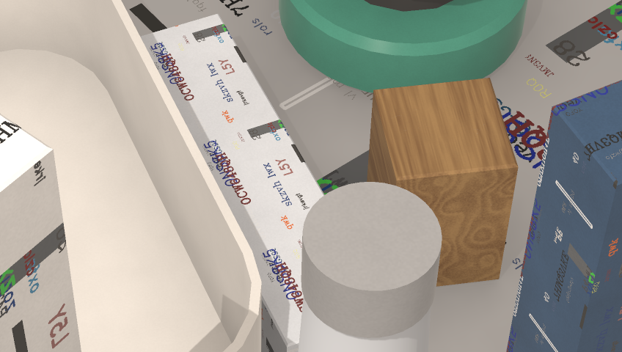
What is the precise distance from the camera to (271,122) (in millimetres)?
746

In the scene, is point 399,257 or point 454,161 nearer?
point 399,257

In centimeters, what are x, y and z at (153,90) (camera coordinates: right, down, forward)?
(-6.5, -3.5, 71.0)

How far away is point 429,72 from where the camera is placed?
0.795 meters

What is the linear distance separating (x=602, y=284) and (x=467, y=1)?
25.1 cm

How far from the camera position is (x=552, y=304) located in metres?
0.615

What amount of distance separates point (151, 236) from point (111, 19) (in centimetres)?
9.6

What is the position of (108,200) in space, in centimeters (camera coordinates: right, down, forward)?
(-8.9, 1.1, 76.3)

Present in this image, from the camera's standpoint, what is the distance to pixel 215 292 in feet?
2.345

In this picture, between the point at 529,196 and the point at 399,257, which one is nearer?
the point at 399,257

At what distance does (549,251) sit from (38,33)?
0.313 meters

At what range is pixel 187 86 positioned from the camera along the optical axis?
0.759 metres

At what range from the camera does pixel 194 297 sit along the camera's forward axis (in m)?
0.729

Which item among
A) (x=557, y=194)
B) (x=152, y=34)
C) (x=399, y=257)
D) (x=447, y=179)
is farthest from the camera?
(x=152, y=34)

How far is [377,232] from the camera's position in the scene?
372mm

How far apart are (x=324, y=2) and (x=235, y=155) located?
0.348 ft

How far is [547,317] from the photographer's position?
62.3cm
